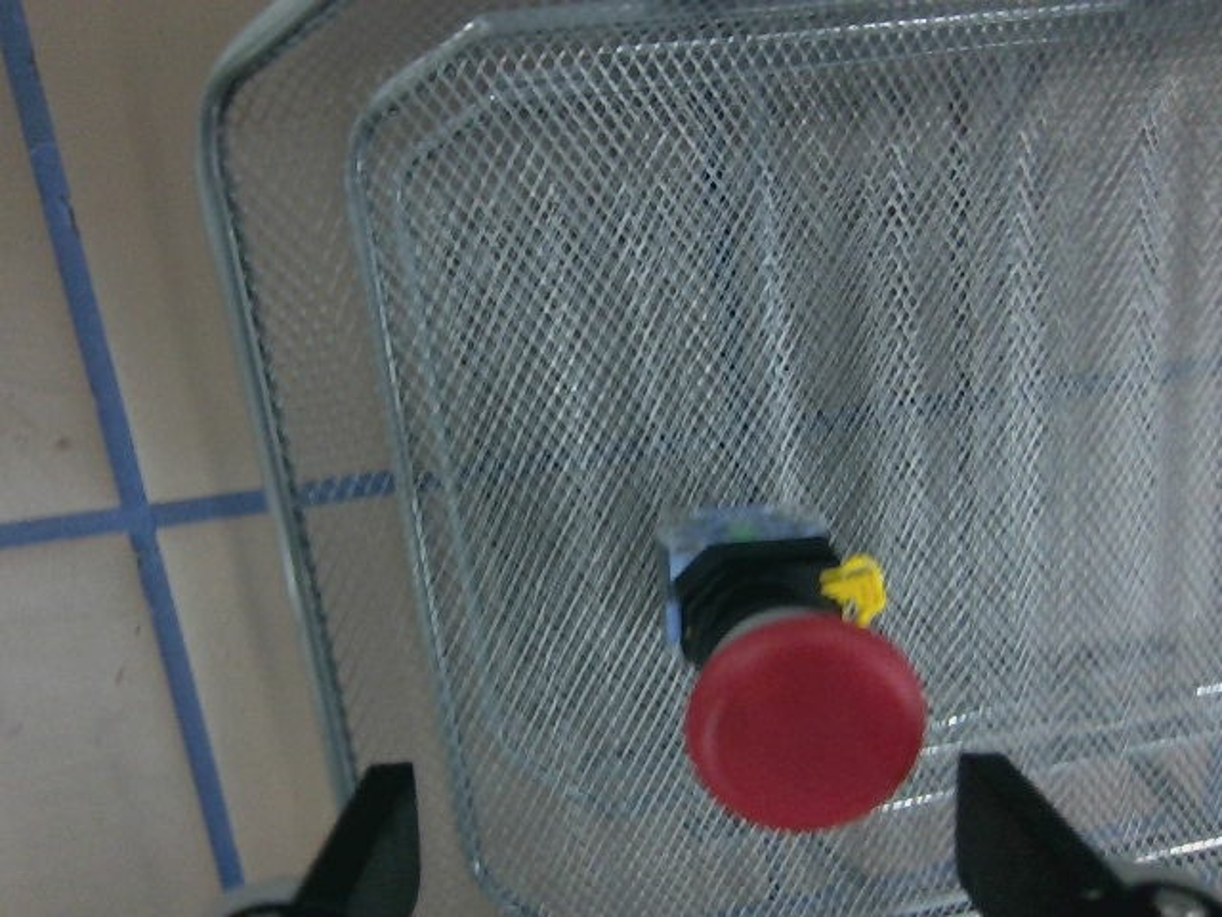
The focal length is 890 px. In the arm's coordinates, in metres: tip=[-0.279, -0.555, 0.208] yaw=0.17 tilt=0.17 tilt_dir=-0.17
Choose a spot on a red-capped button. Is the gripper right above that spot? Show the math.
Red-capped button: at (804, 725)
Spot straight below the gripper: (575, 542)
Gap right in the image ~ 0.016 m
Gap up in the image ~ 0.018 m (measured in the arm's xy plane; from this camera angle, the point appears below the landing spot)
Image right, in the arm's axes = (cos(yaw), sin(yaw)) = (cos(0.17), sin(0.17)) = (0.986, 0.169)
Image up, in the arm's axes = (-sin(yaw), cos(yaw)) = (-0.169, 0.986)
Move = gap right * image right + gap up * image up = 0.016 * (0.986, 0.169) + 0.018 * (-0.169, 0.986) = (0.013, 0.020) m
Target = tip + move = (-0.279, -0.555) + (0.013, 0.020) = (-0.266, -0.535) m
Distance to move = sqrt(0.013**2 + 0.020**2) = 0.024 m
Lined up (within 0.02 m)? 0.024 >= 0.02, so no
